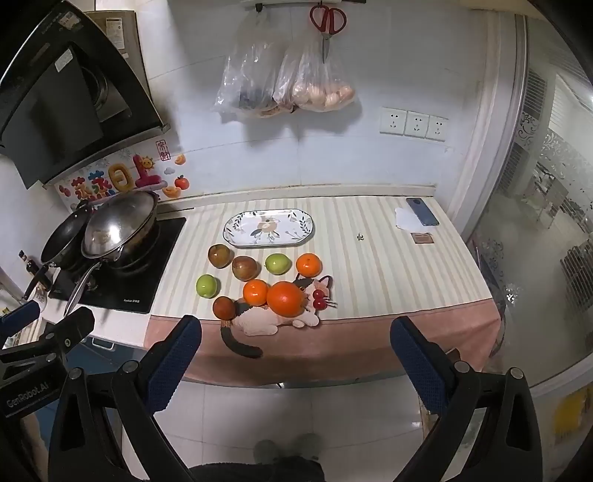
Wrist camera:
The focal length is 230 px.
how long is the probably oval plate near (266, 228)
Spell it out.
Twenty-eight centimetres.
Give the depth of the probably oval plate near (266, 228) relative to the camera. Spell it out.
Seventy-two centimetres.
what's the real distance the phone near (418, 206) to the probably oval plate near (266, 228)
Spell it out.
Fifty-six centimetres.
